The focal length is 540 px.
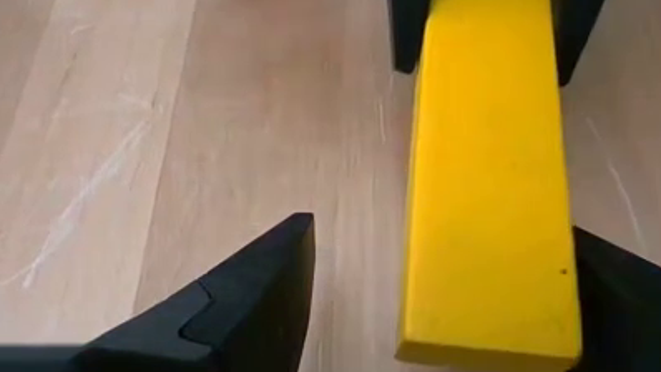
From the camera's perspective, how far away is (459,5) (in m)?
0.10

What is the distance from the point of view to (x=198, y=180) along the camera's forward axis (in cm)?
14.5

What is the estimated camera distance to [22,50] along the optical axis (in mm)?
171

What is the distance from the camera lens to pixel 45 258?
5.52 inches

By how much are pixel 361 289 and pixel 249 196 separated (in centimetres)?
3.8

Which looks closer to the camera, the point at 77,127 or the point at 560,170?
the point at 560,170

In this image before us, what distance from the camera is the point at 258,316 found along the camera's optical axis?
0.243 ft

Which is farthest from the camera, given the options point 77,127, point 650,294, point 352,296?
point 77,127

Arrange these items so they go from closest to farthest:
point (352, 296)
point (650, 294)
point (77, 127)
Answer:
point (650, 294)
point (352, 296)
point (77, 127)

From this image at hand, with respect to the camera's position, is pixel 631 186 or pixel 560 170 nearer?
pixel 560 170

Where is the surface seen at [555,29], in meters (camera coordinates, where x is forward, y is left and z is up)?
(0.103, -0.045, 0.032)

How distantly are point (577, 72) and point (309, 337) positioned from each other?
0.333 ft

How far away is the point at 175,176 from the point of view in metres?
0.15

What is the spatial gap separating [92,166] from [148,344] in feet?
0.33

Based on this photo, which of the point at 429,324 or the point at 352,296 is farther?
the point at 352,296

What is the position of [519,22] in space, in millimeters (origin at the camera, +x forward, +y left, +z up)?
(98, -36, 31)

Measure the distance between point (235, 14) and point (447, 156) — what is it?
0.11m

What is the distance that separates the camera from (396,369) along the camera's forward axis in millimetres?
119

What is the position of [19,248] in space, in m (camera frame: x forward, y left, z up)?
(0.142, 0.078, -0.015)

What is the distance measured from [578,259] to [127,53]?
14.1cm

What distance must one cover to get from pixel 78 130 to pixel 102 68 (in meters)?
0.02

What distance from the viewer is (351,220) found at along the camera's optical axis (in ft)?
0.44

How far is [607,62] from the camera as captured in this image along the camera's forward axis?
0.14 m
